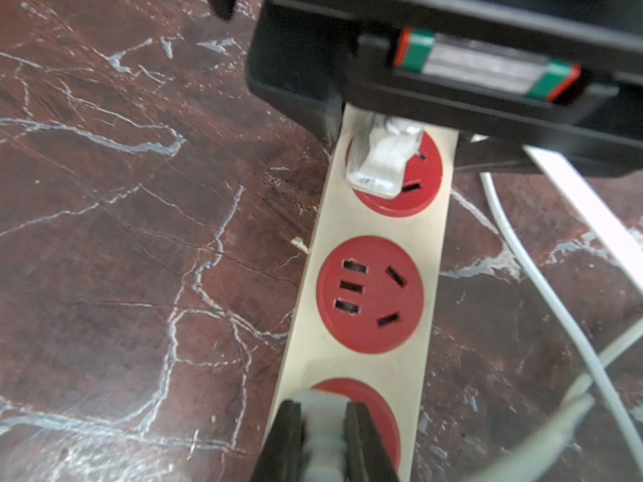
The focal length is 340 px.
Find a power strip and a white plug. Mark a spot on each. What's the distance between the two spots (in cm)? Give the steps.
Power strip: pixel (423, 239), depth: about 12.3 cm
White plug: pixel (381, 160), depth: about 11.0 cm
Difference across the image: about 3.0 cm
Depth difference = 12.3 - 11.0 = 1.3 cm
Distance = sqrt(difference across the image^2 + depth difference^2) = sqrt(3.0^2 + 1.3^2) = 3.3 cm
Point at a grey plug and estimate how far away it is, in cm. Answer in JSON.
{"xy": [320, 450], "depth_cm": 8.3}
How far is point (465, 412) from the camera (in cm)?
14.5
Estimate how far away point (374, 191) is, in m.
0.12
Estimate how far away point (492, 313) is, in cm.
15.7
